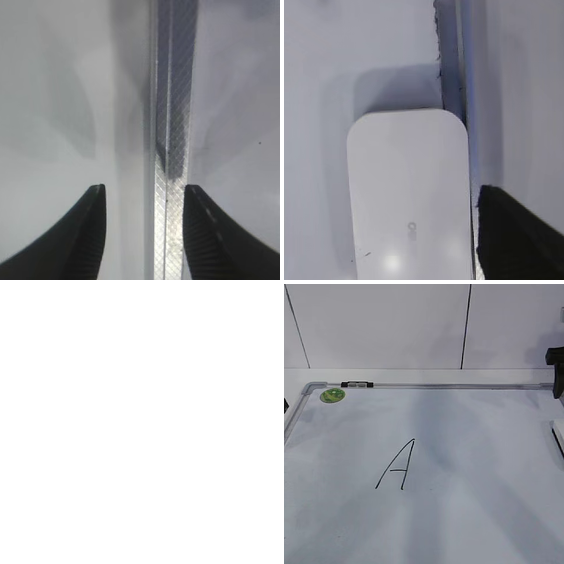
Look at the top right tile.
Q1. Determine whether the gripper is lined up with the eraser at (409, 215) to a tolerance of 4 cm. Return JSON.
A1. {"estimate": false}

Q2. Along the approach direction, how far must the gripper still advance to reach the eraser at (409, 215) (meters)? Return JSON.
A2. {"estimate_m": 0.063}

